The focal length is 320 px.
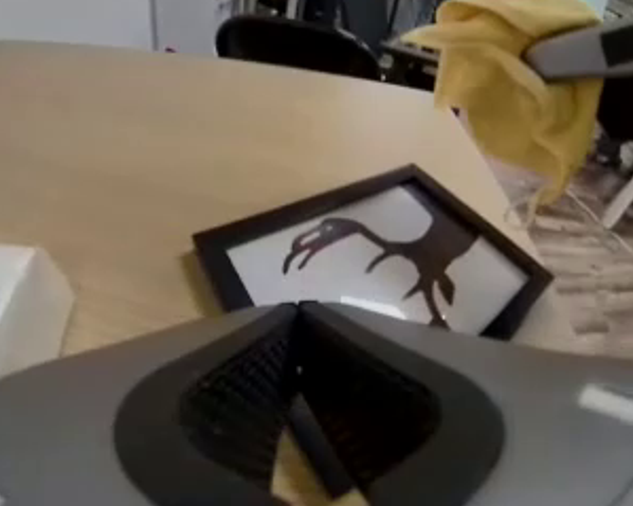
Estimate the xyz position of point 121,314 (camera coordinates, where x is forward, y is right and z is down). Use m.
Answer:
(0.158, -0.102, 0.038)

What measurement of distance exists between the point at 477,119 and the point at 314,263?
0.506ft

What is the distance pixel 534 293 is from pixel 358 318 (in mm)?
165

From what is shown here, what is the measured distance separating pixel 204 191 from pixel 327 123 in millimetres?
163

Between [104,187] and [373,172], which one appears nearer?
[104,187]

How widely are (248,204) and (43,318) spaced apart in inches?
5.87

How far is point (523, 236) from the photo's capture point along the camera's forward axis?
9.88 inches

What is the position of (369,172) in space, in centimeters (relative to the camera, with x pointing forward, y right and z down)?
(27.5, 4.8, -6.9)

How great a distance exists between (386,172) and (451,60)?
107mm

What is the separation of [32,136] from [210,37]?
1.156 m

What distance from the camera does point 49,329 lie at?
11.7cm

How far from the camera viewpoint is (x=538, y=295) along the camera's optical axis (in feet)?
0.668

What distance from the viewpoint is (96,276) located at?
0.167 meters

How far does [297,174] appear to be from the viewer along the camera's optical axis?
0.258m

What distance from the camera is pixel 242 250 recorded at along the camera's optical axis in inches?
7.53

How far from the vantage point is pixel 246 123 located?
0.295 meters

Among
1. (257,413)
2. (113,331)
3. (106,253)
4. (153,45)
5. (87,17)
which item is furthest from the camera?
(153,45)

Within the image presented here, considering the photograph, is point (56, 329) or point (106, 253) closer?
point (56, 329)

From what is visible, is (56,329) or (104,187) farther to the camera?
(104,187)

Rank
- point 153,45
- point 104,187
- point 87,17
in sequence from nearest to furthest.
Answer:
point 104,187, point 87,17, point 153,45

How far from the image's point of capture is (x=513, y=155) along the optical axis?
204mm

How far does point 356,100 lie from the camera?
370mm

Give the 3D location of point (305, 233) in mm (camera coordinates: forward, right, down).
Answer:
(210, -7, -12)
